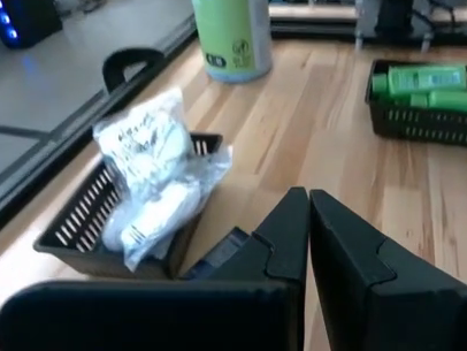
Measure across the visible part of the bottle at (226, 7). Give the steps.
Actual size ≈ 10.4 cm
Opposite edges: (194, 11), (266, 4)
Apparent size = √((266 − 194)² + (11 − 4)²) = 72 px
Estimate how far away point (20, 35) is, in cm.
317.8
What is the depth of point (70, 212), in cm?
32.5
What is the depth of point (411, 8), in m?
0.611
